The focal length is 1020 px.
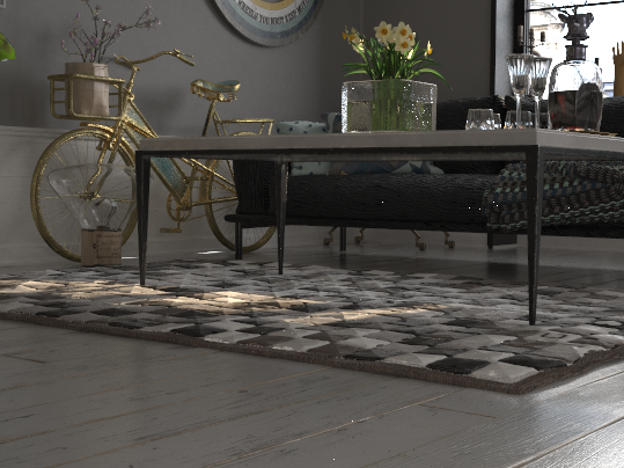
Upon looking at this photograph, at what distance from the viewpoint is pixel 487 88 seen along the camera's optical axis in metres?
5.88

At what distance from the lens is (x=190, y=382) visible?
74.1 inches

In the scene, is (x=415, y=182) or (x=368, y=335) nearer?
(x=368, y=335)

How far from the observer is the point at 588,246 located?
581 cm

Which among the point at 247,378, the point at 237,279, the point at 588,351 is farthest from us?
the point at 237,279

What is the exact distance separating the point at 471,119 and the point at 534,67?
0.24m

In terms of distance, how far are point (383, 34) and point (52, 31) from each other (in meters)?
2.09

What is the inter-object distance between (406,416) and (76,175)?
2820 millimetres

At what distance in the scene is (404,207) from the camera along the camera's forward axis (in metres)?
4.22

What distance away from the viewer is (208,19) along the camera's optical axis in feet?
17.7

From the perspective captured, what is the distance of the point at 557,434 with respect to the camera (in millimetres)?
1479

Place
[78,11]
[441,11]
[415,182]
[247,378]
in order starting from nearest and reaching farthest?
1. [247,378]
2. [415,182]
3. [78,11]
4. [441,11]

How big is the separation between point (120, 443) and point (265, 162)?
3.43 m

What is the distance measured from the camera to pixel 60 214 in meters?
4.72

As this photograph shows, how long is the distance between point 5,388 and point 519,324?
4.12 feet

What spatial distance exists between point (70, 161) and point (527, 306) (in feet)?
8.35

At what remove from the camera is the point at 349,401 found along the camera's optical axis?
5.66 ft

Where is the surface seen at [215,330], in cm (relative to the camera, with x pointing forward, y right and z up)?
(239, -22, -22)

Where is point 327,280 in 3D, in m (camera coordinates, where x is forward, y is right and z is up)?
(3.68, 0.06, -0.17)

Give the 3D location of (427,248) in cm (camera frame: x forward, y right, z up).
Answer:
(585, 67, -8)

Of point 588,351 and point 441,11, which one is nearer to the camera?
point 588,351

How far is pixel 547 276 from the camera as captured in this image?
162 inches

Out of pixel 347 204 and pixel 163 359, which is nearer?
pixel 163 359
